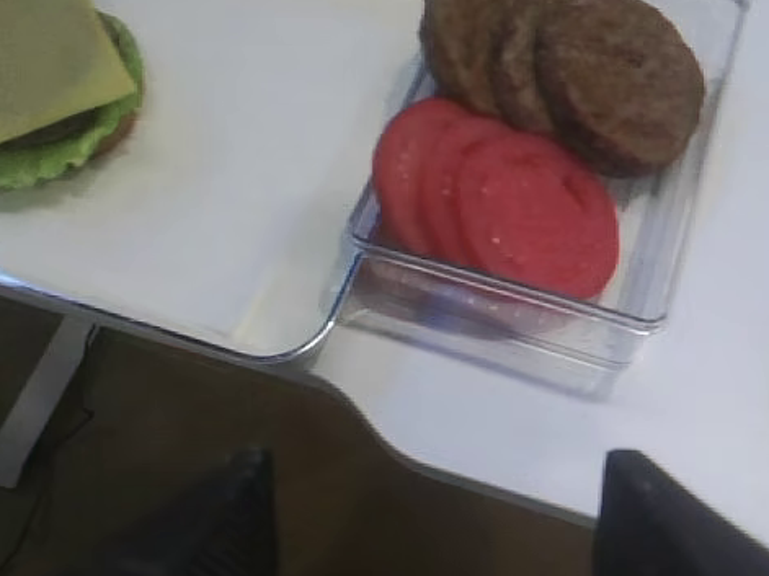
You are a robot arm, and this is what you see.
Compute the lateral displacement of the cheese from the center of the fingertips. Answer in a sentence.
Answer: My estimate is 195 millimeters left.
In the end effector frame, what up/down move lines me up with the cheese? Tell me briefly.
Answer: Approximately 54 millimeters up.
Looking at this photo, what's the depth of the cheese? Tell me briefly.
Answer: Somewhere near 382 millimeters.
